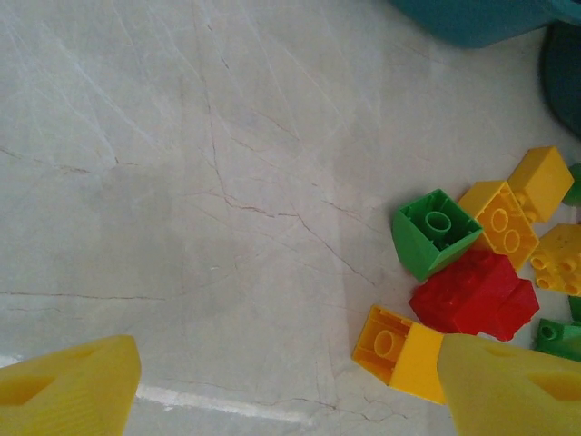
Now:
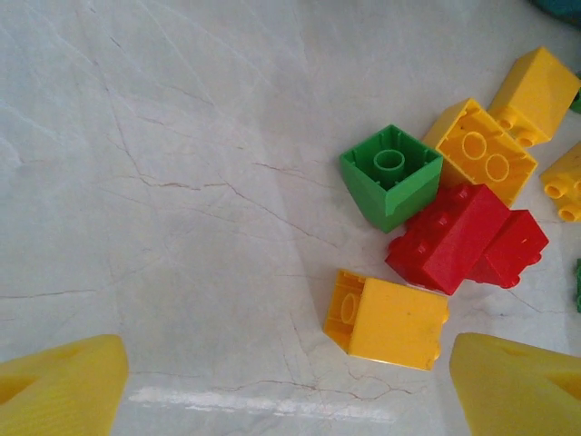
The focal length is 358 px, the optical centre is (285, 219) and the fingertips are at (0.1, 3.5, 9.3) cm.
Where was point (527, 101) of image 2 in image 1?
[537, 188]
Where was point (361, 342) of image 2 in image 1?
[401, 377]
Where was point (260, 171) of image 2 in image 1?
[327, 208]
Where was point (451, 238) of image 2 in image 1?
[476, 297]
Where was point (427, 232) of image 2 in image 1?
[455, 287]
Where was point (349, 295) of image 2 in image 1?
[384, 332]
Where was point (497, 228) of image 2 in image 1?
[509, 293]
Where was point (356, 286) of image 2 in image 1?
[393, 326]
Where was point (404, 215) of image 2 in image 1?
[437, 269]
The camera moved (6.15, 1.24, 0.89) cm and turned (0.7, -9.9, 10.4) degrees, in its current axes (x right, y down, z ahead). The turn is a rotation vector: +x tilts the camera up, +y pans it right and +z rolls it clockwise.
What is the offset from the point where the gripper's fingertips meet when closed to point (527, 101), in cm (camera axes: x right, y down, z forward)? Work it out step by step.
In image 1: (537, 188)
Lens distortion: small
With the camera's turn undone = (537, 188) rotated by (-0.7, 9.9, -10.4) degrees = (631, 130)
Disparity in x = 631 - 527 = 104 px
Pixels from centre = 631 - 285 = 346 px
Depth = (focal length * move right - pixels from centre * move ahead) / disparity = (358 * 6.15 - 346 * 0.89) / 104 = (2201.7 - 307.94) / 104 = 1893.76 / 104 = 18.2 cm
Right of the camera ≈ 12.5 cm
Down from the camera ≈ -6.1 cm
From the fingertips = (right, down, depth) - fingertips = (12.5, -6.1, 18.2) - (0.1, 3.5, 9.3) = (12.4, -9.6, 8.9) cm
Between the fingers? no
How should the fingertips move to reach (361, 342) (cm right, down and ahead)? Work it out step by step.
In image 1: (401, 377)
Lens distortion: small
With the camera's turn undone = (401, 377) rotated by (-0.7, 9.9, -10.4) degrees = (505, 364)
Disparity in x = 505 - 361 = 144 px
Pixels from centre = 505 - 285 = 220 px
Depth = (focal length * move right - pixels from centre * move ahead) / disparity = (358 * 6.15 - 220 * 0.89) / 144 = (2201.7 - 195.8) / 144 = 2005.9 / 144 = 13.9 cm
Right of the camera = (x - centre x) * depth / focal length = (361 - 285) * 13.9 / 358 = 3.0 cm
Down from the camera = (y - centre y) * depth / focal length = (342 - 219) * 13.9 / 358 = 4.8 cm
From the fingertips = (right, down, depth) - fingertips = (3.0, 4.8, 13.9) - (0.1, 3.5, 9.3) = (2.9, 1.3, 4.6) cm
Between the fingers? no
